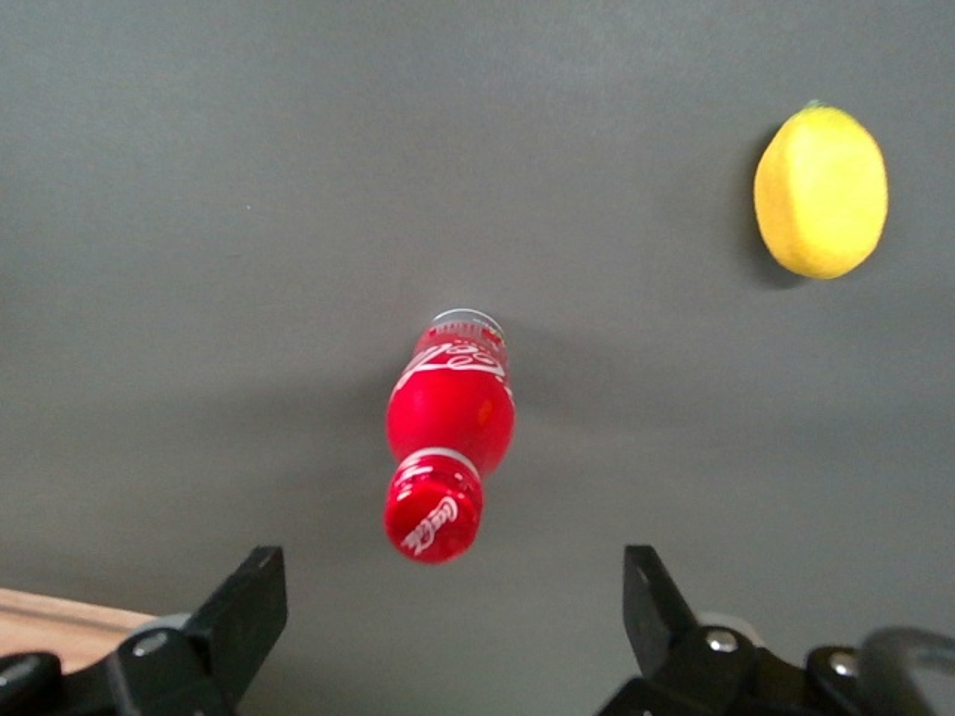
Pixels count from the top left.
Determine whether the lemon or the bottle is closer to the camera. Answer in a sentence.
Comparing how far the lemon and the bottle are from the camera, the nearer is the bottle.
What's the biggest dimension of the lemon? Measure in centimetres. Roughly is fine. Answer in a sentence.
The longest visible dimension of the lemon is 8cm.
